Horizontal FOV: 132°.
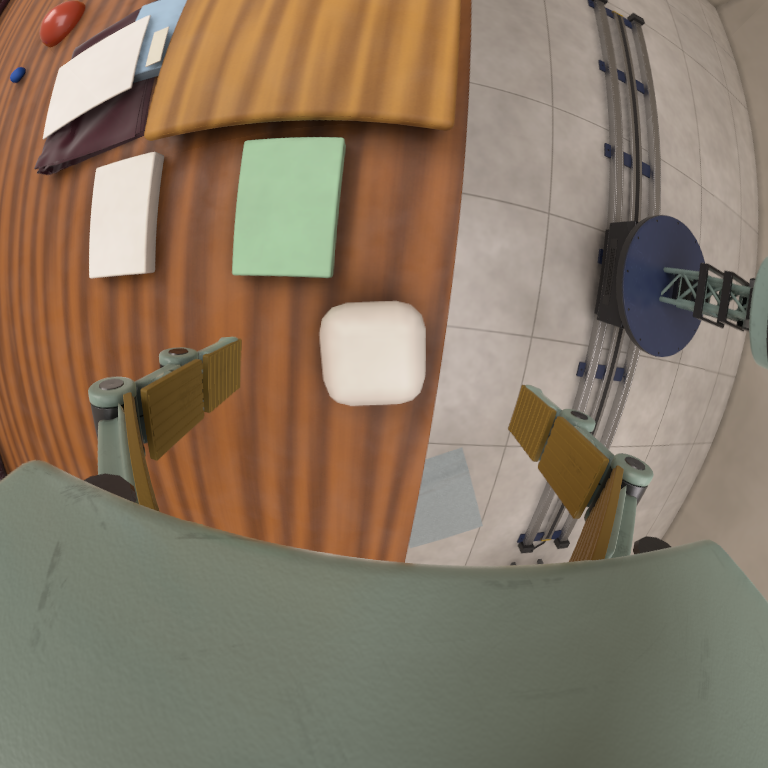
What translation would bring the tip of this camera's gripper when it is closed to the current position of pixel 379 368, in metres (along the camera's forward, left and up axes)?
(0.092, 0.002, 0.015)

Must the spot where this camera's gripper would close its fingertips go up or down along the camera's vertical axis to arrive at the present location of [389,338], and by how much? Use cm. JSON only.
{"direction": "up", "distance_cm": 4.0}

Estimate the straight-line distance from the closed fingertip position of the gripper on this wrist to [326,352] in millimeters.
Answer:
110

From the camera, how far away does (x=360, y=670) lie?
0.061 ft

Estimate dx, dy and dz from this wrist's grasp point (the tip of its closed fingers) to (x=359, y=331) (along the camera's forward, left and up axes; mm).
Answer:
(81, 19, 46)

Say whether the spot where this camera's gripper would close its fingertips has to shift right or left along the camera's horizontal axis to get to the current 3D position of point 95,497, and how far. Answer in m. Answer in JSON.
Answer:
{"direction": "left", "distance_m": 0.032}

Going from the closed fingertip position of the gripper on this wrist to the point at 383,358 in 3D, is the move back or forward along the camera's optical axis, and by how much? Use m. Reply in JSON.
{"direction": "forward", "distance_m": 0.089}

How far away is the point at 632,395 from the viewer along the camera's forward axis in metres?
1.21

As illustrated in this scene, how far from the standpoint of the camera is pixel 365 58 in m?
0.20

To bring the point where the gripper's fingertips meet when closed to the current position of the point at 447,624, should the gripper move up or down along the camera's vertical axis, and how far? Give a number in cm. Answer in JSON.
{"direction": "down", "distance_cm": 2.1}

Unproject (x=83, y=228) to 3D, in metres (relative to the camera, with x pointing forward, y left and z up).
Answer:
(0.271, 0.389, 0.202)

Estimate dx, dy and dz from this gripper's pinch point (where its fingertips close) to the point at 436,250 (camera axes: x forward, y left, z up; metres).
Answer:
(0.108, -0.054, 0.133)

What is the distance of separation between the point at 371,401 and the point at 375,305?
0.09 meters

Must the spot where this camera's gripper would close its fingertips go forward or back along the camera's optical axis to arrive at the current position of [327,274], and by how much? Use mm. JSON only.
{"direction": "forward", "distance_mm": 93}

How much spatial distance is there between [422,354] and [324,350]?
8.9 cm

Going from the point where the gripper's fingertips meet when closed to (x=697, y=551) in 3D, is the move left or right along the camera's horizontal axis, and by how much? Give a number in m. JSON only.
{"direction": "right", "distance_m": 0.052}

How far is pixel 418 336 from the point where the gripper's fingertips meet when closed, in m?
0.11

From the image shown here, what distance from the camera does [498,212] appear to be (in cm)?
95.7

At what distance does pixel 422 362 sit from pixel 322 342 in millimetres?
93

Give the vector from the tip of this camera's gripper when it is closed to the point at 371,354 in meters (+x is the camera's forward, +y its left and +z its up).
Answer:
(0.087, 0.009, 0.026)
